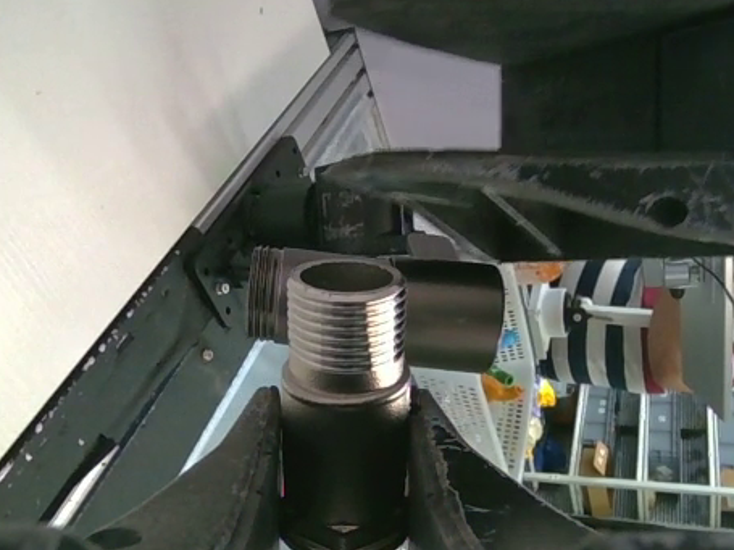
Next, the distance between the faucet fitting seen at (347, 333) and the spot at (207, 373). 449 mm
Next, the distance between the spot at (450, 475) and the spot at (270, 213). 487 mm
Next, the distance between the spot at (702, 37) and the spot at (462, 221). 77 mm
